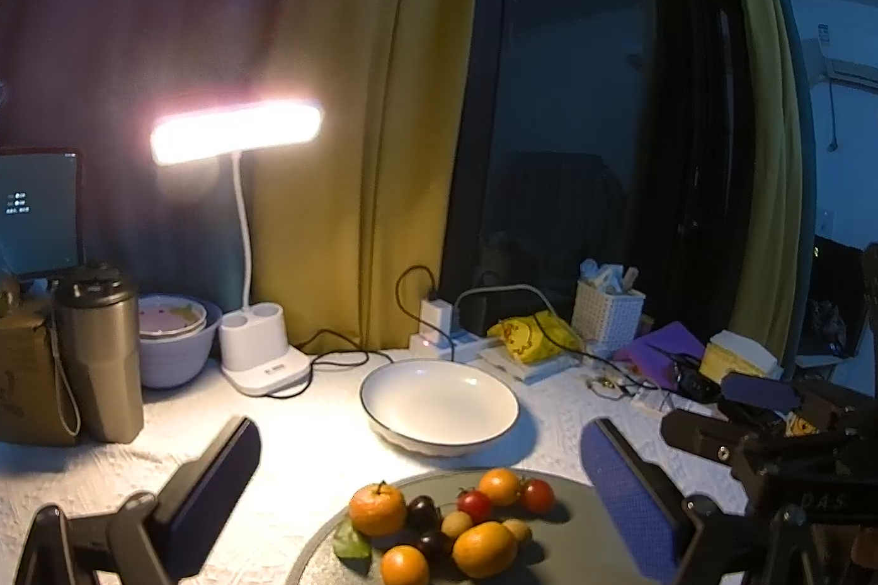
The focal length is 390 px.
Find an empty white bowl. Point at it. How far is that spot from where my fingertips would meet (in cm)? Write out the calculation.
Where the fingertips would meet: pixel (417, 414), depth ≈ 13.1 cm
Empty white bowl: pixel (438, 402), depth ≈ 45.2 cm
Forward = object depth − fingertip depth = 45.2 − 13.1 = 32.1 cm
Right of the fingertips ≈ 2.4 cm
Down from the fingertips ≈ 7.0 cm
Distance = √(forward² + right² + down²) = √(32.1² + 2.4² + 7.0²) = 32.9 cm
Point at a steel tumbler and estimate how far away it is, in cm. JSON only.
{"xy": [98, 353], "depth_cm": 24.7}
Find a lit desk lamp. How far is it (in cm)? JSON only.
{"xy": [237, 129], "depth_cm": 27.4}
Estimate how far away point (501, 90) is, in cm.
57.3
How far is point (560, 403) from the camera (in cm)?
48.0
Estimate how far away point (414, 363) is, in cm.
49.4
